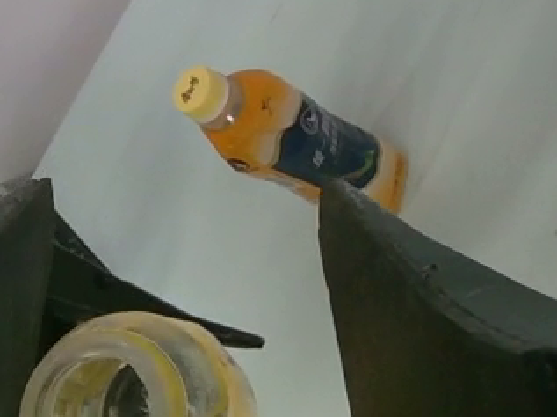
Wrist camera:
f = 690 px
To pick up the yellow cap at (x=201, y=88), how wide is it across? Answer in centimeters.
3.1
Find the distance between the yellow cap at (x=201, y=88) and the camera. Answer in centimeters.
38.9
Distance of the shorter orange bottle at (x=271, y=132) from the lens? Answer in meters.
0.413
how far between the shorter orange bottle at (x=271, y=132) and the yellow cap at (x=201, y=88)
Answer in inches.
2.2
